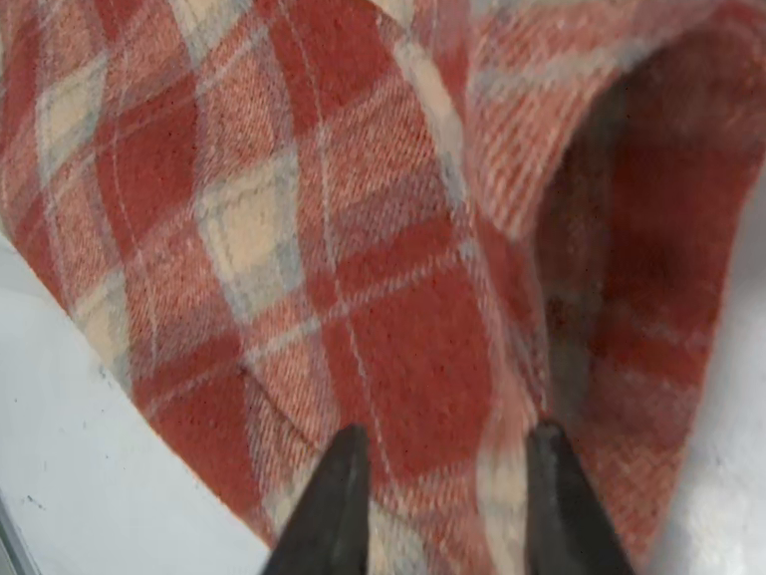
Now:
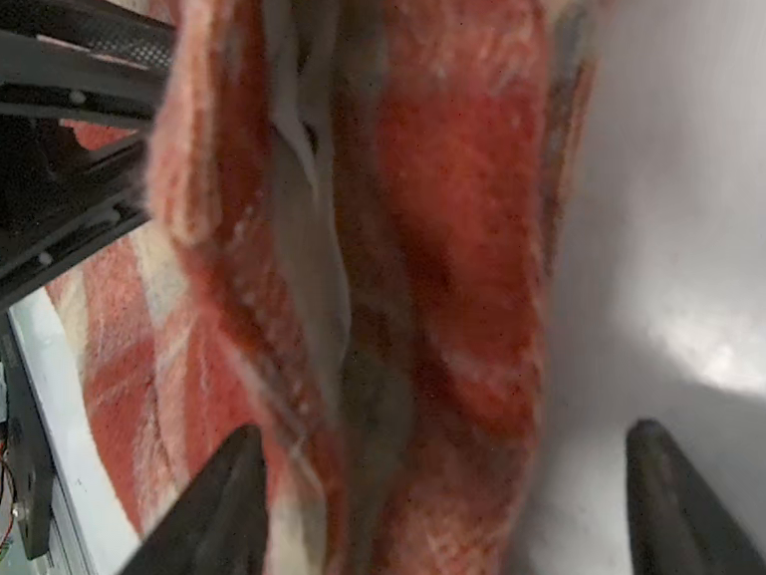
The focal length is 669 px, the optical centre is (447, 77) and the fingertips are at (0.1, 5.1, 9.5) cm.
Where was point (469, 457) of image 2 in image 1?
[652, 403]
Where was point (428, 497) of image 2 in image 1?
[612, 436]
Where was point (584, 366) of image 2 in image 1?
[731, 344]
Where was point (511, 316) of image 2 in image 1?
[712, 298]
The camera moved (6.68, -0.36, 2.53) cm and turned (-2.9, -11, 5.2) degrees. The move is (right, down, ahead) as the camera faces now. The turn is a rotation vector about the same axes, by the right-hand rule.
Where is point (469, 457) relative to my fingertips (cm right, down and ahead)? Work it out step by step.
Match in image 1: (652, 403)
Lens distortion: small
Corrected for the turn = (652, 403) rotated by (2.9, 11, -5.2) degrees = (826, 361)
Shift in x = 826 - 469 = 357 px
Pixels from centre = 826 - 447 = 379 px
Depth = (focal length · move right - pixels from centre · move ahead) / shift = (669 · 6.68 - 379 · 2.53) / 357 = (4468.92 - 958.87) / 357 = 3510.05 / 357 = 9.8 cm
Right of the camera ≈ 0.3 cm
Down from the camera ≈ 5.2 cm
Offset = (right, down, depth) - fingertips = (0.3, 5.2, 9.8) - (0.1, 5.1, 9.5) = (0.2, 0.1, 0.3) cm
Between the fingers? yes
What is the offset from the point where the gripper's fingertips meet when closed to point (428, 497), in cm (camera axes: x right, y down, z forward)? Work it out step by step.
Match in image 1: (612, 436)
Lens distortion: small
Corrected for the turn = (612, 436) rotated by (2.9, 11, -5.2) degrees = (783, 395)
Shift in x = 783 - 428 = 355 px
Pixels from centre = 783 - 447 = 336 px
Depth = (focal length · move right - pixels from centre · move ahead) / shift = (669 · 6.68 - 336 · 2.53) / 355 = (4468.92 - 850.08) / 355 = 3618.84 / 355 = 10.2 cm
Right of the camera ≈ -0.3 cm
Down from the camera ≈ 6.0 cm
Offset = (right, down, depth) - fingertips = (-0.3, 6.0, 10.2) - (0.1, 5.1, 9.5) = (-0.4, 0.9, 0.7) cm
Between the fingers? maybe
